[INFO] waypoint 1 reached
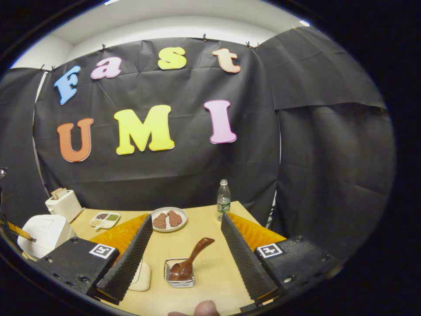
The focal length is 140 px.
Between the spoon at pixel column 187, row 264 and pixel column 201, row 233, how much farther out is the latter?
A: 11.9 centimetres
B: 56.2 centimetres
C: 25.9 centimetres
C
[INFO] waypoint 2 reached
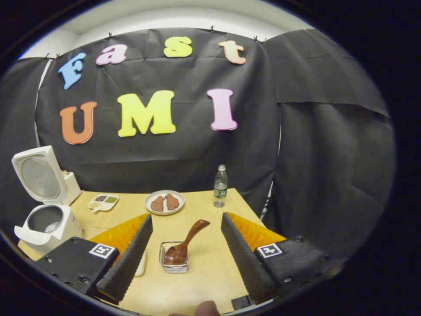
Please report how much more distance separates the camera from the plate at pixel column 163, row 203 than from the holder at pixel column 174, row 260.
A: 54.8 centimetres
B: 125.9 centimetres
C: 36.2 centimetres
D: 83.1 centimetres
C
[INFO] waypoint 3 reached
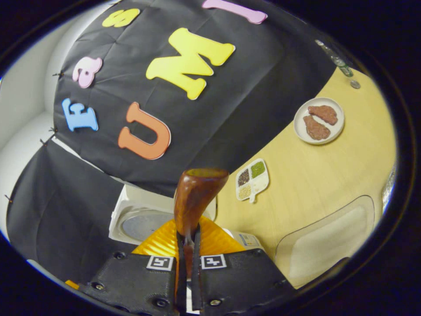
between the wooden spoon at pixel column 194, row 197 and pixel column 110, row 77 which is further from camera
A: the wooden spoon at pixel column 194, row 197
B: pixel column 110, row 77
B
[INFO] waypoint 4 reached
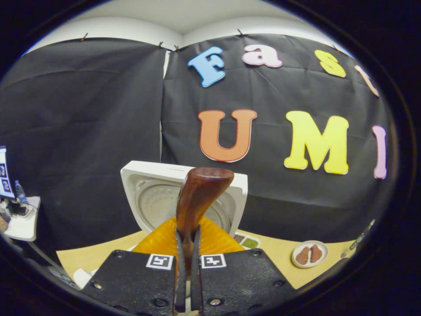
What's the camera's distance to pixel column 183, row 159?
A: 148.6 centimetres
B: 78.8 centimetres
B
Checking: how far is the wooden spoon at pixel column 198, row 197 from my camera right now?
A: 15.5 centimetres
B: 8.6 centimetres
B
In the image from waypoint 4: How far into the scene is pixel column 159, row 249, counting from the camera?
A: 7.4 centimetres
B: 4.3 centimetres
A
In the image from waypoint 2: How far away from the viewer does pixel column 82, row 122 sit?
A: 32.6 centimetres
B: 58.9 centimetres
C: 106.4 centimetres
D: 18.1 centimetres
B
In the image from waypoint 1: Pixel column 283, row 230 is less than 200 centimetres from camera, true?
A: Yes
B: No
A
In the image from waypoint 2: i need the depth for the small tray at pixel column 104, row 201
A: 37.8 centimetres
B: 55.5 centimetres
B
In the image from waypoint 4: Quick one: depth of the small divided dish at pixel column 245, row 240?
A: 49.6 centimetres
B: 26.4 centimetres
A
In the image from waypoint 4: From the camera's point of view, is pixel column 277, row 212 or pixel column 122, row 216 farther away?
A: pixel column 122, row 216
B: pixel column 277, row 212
A
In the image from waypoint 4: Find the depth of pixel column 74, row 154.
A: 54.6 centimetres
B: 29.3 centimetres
A
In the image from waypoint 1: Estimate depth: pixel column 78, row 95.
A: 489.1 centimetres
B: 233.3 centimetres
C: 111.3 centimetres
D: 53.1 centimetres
D
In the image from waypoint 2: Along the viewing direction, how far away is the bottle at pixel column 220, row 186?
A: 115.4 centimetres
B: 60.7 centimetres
B
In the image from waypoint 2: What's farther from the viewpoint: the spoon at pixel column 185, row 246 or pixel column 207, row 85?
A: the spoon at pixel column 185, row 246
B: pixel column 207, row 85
B
